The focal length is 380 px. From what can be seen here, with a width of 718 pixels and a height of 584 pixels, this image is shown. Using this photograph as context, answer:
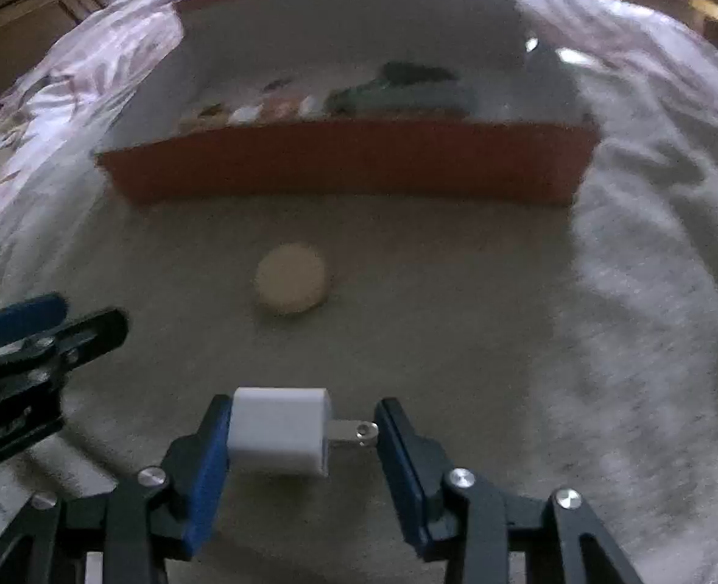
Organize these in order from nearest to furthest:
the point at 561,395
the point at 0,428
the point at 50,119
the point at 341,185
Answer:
the point at 0,428, the point at 561,395, the point at 341,185, the point at 50,119

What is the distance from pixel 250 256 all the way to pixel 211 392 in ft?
0.225

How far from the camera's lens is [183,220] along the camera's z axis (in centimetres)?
19.6

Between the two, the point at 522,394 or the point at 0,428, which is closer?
the point at 0,428

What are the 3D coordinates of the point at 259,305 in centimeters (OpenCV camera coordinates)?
(-4.4, 0.6, 16.2)

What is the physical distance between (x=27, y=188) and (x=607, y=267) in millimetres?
428

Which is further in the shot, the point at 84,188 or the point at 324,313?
the point at 84,188

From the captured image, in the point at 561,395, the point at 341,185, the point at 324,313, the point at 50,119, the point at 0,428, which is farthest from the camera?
the point at 50,119

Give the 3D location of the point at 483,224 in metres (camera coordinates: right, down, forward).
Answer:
(0.061, -0.033, 0.173)

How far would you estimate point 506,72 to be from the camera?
0.804 feet

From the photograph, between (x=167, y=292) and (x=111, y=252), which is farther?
(x=111, y=252)

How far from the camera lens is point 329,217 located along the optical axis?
183 mm

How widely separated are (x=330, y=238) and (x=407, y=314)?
53 mm

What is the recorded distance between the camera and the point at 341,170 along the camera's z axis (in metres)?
0.175

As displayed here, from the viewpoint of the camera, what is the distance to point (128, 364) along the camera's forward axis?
15.1 centimetres

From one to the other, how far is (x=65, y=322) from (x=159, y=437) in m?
0.102

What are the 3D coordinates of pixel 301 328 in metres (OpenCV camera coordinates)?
(-0.024, 0.015, 0.154)

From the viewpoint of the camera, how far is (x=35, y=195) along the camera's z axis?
21.8 cm

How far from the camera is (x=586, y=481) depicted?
11.0 centimetres

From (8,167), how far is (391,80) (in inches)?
17.34

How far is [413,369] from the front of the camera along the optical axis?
141mm

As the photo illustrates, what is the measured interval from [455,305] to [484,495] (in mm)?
92

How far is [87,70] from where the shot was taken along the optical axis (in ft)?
1.279
